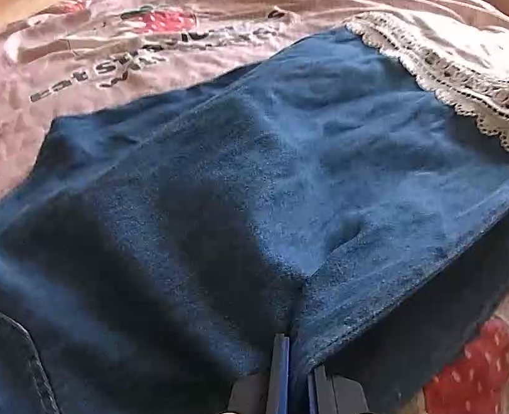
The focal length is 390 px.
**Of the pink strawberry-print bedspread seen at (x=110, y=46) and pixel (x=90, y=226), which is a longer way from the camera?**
the pink strawberry-print bedspread seen at (x=110, y=46)

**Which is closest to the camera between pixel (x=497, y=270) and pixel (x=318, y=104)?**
pixel (x=497, y=270)

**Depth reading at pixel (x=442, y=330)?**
14.4 cm

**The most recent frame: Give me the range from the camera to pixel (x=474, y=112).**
22.0 cm

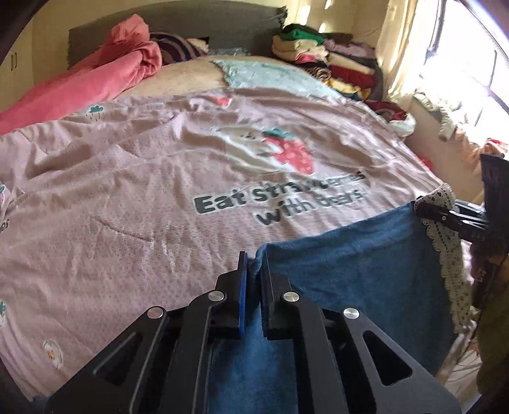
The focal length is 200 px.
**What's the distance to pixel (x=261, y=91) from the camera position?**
46.9 cm

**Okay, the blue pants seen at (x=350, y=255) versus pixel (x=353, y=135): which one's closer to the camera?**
the blue pants seen at (x=350, y=255)

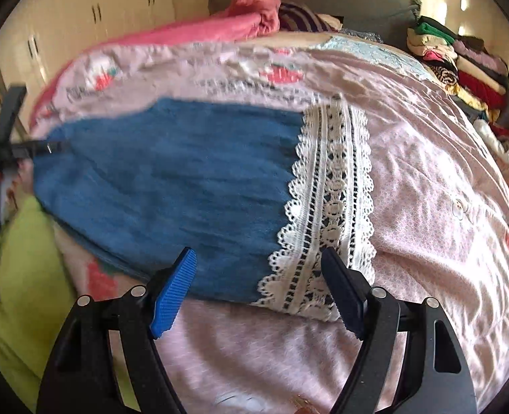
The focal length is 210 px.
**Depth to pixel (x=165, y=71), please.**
39.3 cm

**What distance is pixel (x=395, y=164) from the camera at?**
16.2 cm

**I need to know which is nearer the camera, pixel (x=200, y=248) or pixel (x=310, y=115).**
pixel (x=200, y=248)

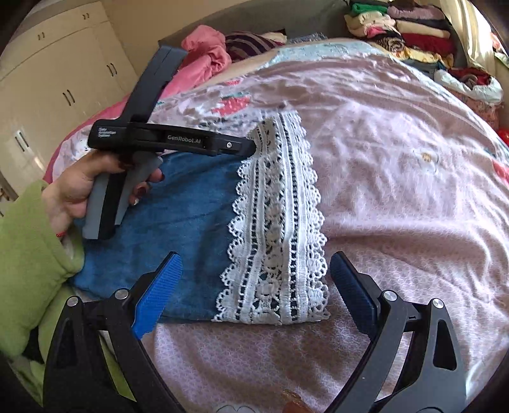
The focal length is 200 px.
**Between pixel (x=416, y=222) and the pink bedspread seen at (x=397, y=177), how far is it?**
4.2 cm

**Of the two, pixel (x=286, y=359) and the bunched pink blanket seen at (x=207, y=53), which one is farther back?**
the bunched pink blanket seen at (x=207, y=53)

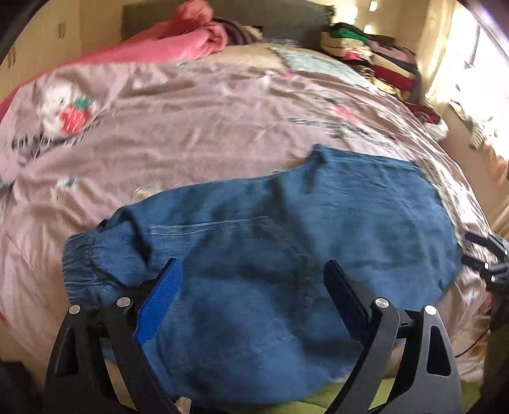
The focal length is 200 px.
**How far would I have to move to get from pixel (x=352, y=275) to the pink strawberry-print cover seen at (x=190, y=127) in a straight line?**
26.4 cm

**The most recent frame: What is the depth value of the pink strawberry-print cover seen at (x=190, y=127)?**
24.8 cm

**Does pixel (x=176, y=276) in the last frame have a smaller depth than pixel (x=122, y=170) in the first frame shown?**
yes

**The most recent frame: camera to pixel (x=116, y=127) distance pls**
24.0 cm

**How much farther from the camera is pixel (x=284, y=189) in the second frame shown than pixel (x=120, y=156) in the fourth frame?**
8.8 cm

